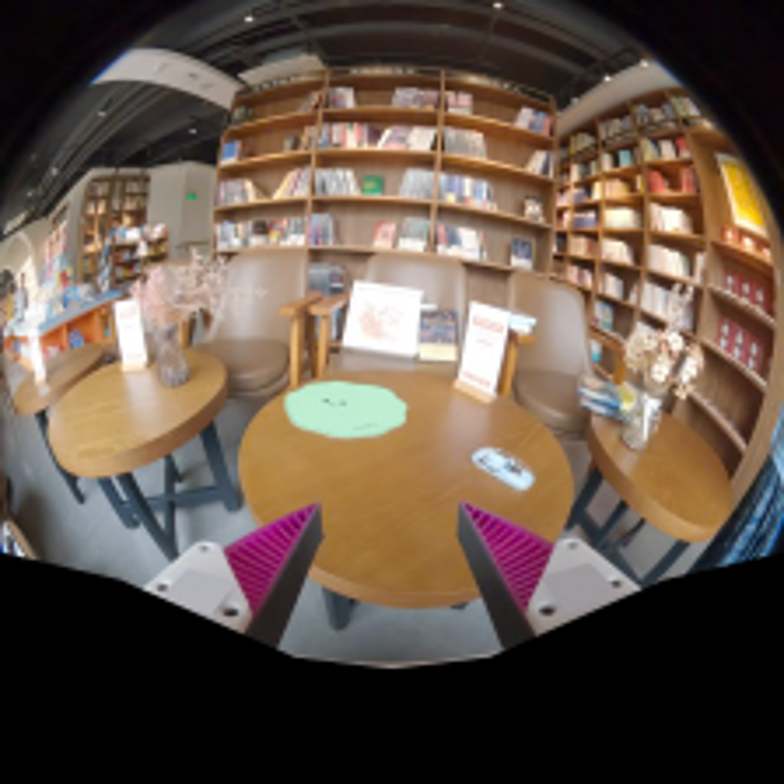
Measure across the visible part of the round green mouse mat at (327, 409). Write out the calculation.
True size ≈ 24.5 cm
Endpoints: (285, 409), (404, 409)
Apparent size = 404 - 285 = 119 px
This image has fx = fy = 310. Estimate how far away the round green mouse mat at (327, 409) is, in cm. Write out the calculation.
Depth = focal length · true size / apparent size = 310 · 24.5 / 119 = 63.8 cm
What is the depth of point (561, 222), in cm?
330.4
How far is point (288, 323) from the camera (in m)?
1.303
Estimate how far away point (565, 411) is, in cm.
91.1
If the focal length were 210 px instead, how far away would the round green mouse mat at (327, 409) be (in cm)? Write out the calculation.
Depth = focal length · true size / apparent size = 210 · 24.5 / 119 = 43.2 cm
